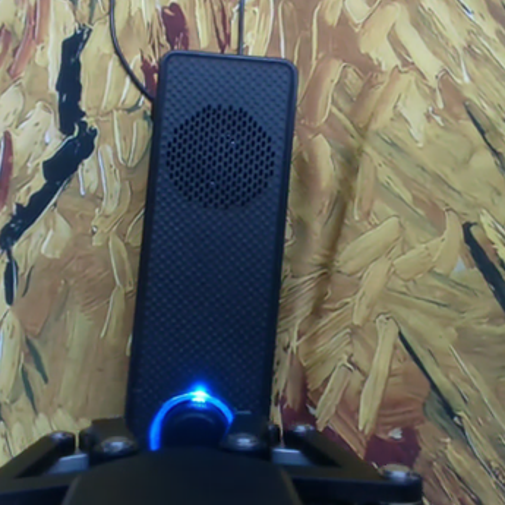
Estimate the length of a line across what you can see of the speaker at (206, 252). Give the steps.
Physical size ≈ 5.7 cm
Edges: (142, 247), (281, 259)
Apparent size = √((281 - 142)² + (259 - 247)²) = 140 px
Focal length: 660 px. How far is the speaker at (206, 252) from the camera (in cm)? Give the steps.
Depth = focal length × physical size / apparent size = 660 × 5.7 / 140 = 26.9 cm
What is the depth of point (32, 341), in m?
0.313
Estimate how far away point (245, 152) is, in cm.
26.9
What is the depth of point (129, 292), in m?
0.318
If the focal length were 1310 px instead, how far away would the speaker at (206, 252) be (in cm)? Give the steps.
Depth = focal length × physical size / apparent size = 1310 × 5.7 / 140 = 53.3 cm
